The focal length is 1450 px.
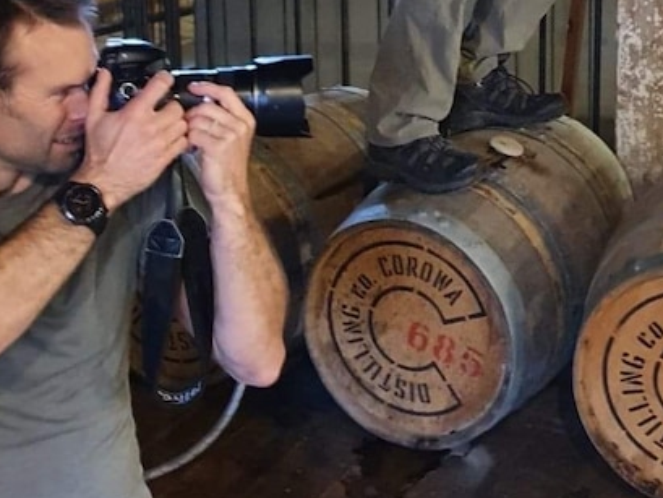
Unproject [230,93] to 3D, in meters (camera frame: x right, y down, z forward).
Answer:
(-0.13, -0.20, 1.83)

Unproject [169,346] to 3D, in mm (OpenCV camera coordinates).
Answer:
(-345, 207, 3123)

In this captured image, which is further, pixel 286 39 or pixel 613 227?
pixel 286 39

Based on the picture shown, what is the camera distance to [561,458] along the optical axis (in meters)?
2.90

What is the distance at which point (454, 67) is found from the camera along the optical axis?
2963 millimetres

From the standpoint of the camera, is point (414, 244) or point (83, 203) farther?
point (414, 244)

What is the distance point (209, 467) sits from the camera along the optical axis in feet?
9.55

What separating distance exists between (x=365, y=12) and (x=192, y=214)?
4816 millimetres

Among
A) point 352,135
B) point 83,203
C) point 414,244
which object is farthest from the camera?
point 352,135

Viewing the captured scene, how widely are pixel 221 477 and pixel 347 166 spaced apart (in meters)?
0.83

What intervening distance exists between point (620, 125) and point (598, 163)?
0.84 ft

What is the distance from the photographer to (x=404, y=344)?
9.26 feet

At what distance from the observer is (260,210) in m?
3.05

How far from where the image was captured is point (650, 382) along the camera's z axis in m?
2.55

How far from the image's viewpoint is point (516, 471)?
9.35ft

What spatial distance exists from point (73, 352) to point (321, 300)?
99cm

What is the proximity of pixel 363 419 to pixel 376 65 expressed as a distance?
2.43ft

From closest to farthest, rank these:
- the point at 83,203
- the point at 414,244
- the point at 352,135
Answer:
the point at 83,203, the point at 414,244, the point at 352,135

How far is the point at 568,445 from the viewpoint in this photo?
2.95m

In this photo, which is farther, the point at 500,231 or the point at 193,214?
the point at 500,231

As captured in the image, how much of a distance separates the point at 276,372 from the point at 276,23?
509 cm

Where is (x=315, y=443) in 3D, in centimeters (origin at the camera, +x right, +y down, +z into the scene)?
(-3, 40, 301)

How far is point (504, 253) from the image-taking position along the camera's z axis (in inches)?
108
